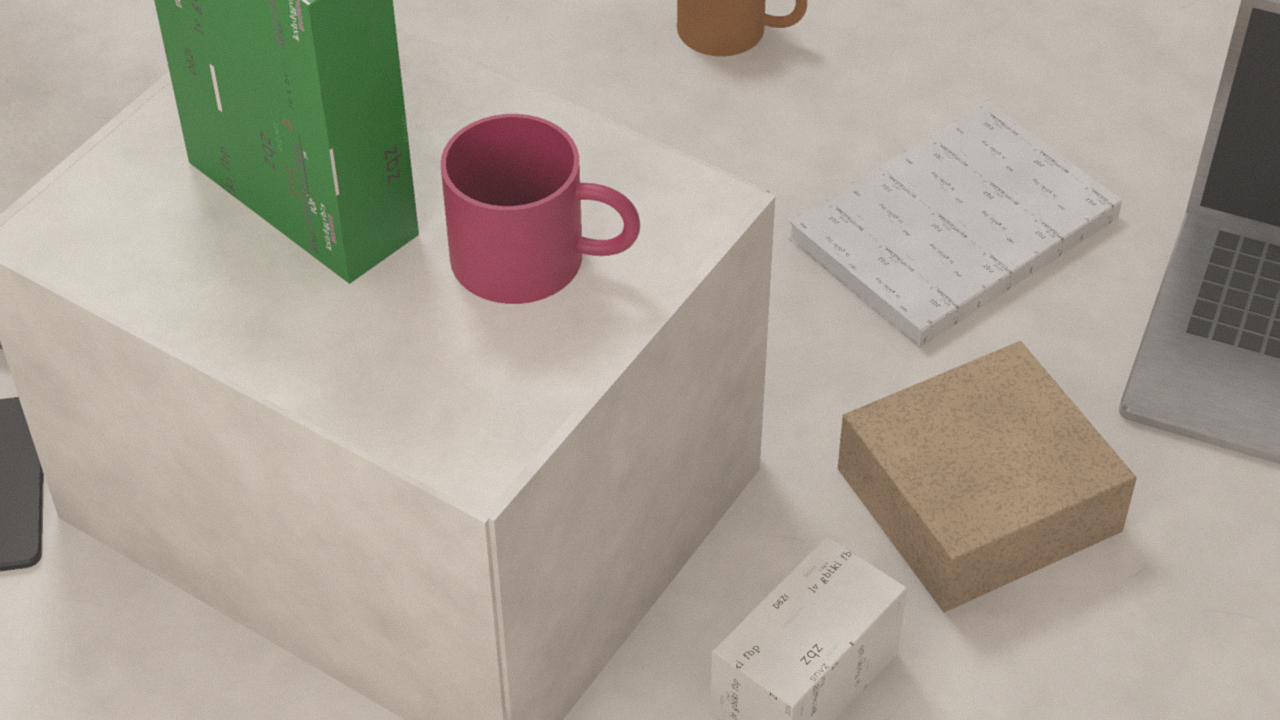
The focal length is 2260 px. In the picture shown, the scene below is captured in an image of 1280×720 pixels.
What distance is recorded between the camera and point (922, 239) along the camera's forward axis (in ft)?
5.572

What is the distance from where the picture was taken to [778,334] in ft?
5.451

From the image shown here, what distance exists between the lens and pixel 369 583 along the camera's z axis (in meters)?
1.344

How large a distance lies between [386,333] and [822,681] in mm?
343

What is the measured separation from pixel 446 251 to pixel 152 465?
23.7 cm

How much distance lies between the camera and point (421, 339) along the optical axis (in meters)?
1.302

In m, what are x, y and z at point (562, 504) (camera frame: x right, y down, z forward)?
(-0.044, 0.082, 1.290)

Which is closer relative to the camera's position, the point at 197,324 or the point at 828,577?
the point at 197,324

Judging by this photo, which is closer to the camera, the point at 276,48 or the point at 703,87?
the point at 276,48

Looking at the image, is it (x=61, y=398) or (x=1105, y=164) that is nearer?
(x=61, y=398)

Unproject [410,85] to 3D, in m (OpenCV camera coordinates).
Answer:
(-0.147, -0.176, 1.445)

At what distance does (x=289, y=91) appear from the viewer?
4.076 ft

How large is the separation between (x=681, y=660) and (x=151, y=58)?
0.732 m

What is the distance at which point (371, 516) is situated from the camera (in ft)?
4.217

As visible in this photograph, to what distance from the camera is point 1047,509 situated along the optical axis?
1478 millimetres

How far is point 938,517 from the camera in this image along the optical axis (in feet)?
4.835

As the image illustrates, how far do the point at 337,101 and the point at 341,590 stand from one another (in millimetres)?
315
